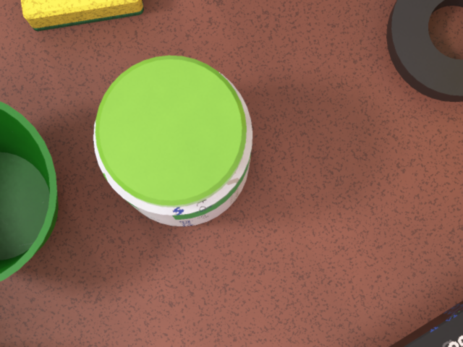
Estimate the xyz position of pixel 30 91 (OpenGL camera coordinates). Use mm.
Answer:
(-103, 42, -585)

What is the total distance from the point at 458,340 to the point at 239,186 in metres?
0.126

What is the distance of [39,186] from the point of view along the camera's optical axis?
0.576m

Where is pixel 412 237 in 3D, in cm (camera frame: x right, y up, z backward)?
(9.1, -3.2, -57.8)

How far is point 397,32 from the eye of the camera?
1.867ft

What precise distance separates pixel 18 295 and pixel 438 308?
21.1 cm

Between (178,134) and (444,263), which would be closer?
(178,134)

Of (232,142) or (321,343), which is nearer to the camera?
(232,142)

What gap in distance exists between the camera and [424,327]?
561 mm

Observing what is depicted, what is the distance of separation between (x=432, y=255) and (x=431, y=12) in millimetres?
122

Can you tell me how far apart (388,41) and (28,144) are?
19.0 centimetres

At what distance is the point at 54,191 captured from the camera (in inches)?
19.30

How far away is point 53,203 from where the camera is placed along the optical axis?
0.490 meters

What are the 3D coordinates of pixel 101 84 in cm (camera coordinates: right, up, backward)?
(-6.6, 4.5, -58.6)

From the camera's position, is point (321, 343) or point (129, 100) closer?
point (129, 100)

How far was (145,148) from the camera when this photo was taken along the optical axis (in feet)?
1.536

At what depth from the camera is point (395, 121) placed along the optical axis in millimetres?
584

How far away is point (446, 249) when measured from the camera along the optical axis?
0.577 metres

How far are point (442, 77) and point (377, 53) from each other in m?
0.038

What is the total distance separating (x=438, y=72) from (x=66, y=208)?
0.198 meters

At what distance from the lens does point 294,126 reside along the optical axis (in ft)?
1.914
